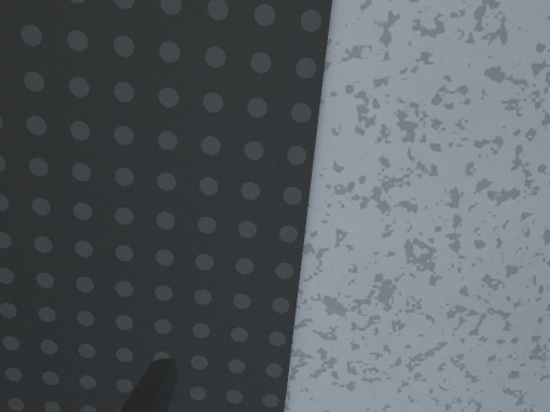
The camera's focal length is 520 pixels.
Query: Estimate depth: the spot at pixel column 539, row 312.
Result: Estimated at 7.7 in.
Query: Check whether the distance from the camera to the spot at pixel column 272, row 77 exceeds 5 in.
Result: Yes.
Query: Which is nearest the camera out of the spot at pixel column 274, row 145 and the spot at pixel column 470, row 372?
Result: The spot at pixel column 274, row 145 is nearer the lens.
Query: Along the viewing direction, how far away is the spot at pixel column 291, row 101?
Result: 6.8 in from the camera.
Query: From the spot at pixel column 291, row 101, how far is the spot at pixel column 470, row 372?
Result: Estimated: 5.1 in.
